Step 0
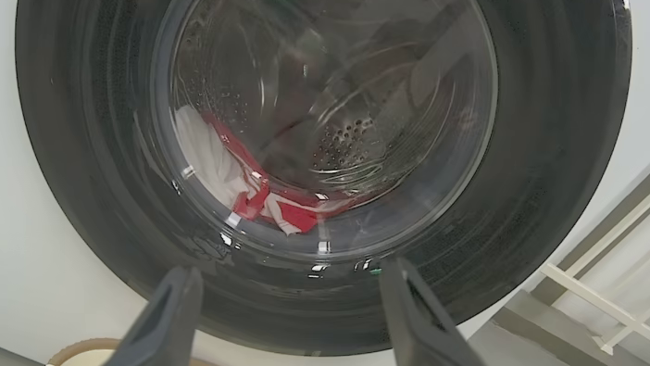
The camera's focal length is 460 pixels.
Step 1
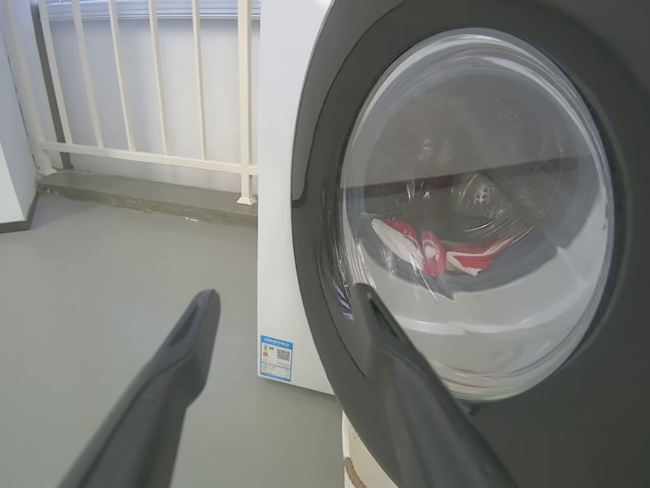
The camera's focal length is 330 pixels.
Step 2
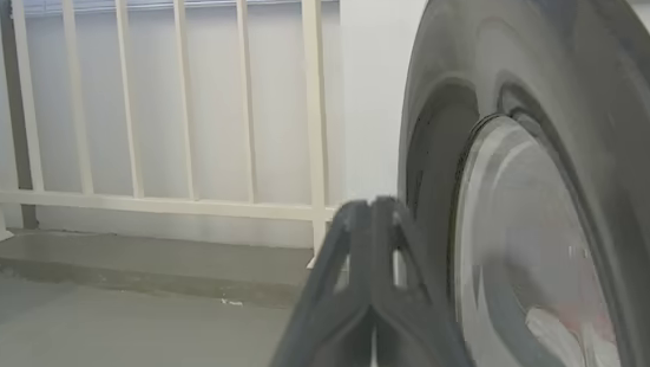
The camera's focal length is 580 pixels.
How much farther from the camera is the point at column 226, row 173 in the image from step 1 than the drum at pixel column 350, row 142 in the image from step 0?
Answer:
0.920 m.
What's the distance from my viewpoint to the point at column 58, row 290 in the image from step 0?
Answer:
0.438 m.
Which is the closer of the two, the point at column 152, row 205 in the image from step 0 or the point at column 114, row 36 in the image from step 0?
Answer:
The point at column 114, row 36 in the image from step 0.
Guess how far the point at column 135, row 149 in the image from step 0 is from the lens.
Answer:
0.368 m.
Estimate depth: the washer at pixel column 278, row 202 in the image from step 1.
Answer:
0.467 m.
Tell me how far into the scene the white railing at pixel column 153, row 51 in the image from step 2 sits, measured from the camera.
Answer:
1.429 m.
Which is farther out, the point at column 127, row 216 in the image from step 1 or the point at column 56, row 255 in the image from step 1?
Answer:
The point at column 127, row 216 in the image from step 1.
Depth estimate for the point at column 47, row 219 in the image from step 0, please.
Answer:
0.402 m.
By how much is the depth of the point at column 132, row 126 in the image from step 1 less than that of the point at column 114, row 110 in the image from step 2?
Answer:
0.280 m.
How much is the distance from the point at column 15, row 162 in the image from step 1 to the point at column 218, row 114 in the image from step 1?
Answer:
0.803 m.
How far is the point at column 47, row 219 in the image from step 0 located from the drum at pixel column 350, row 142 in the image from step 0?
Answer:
0.293 m.
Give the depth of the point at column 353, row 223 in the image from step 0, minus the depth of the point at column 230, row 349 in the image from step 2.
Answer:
-0.802 m.
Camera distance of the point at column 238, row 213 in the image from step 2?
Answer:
1.450 m.
